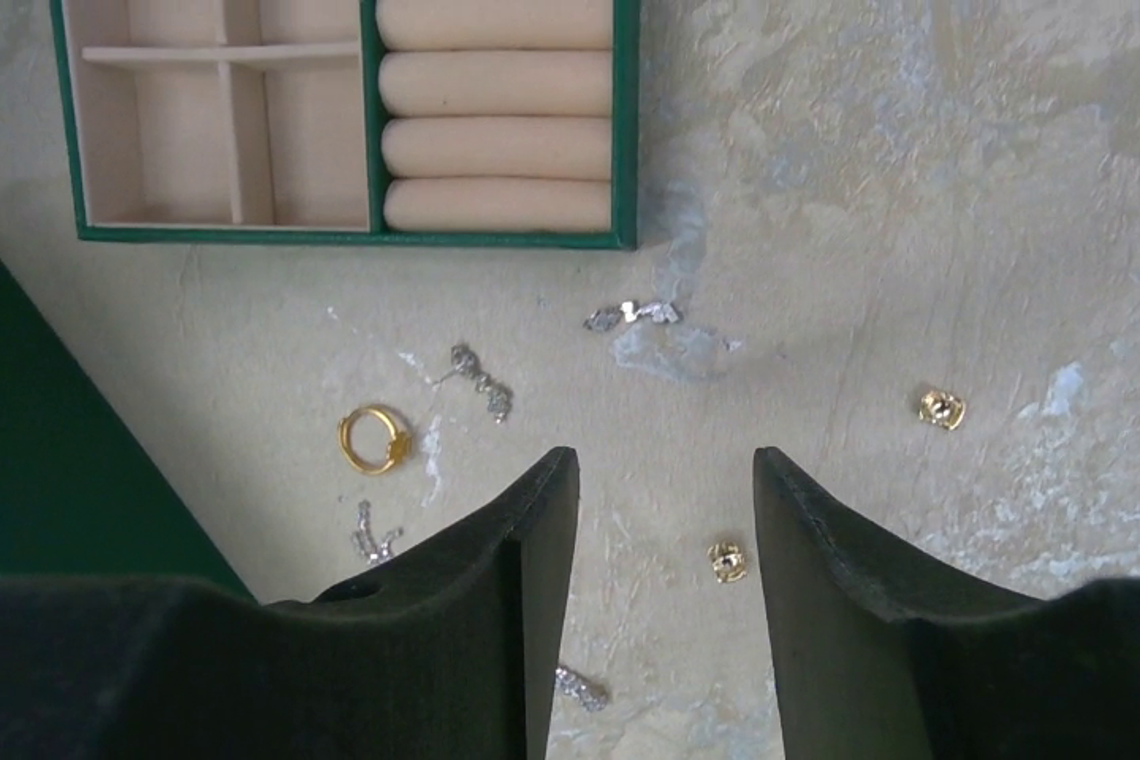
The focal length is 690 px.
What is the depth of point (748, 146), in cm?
19.1
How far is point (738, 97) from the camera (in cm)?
18.9
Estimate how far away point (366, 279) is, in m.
0.208
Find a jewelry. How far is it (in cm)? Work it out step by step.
Position in the image: (399, 439)
Opposite edges: (354, 412), (393, 466)
Span in the image = √((393 − 354)² + (466 − 412)²) = 67 px
Real span ≈ 2.2 cm
Distance = focal length × real span / span in the image = 690 × 2.2 / 67 = 22.7 cm
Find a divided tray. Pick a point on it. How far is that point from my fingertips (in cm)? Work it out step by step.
Where the fingertips would meet: pixel (664, 461), depth ≈ 15.0 cm
Divided tray: pixel (227, 114), depth ≈ 18.5 cm
Ahead = object depth − fingertip depth = 18.5 − 15.0 = 3.5 cm
Right of the fingertips ≈ -12.0 cm
Down from the fingertips ≈ -9.1 cm
Straight-line distance = √(ahead² + right² + down²) = √(3.5² + (-12.0)² + (-9.1)²) = 15.5 cm
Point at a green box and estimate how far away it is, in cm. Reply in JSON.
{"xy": [162, 46], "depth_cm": 20.2}
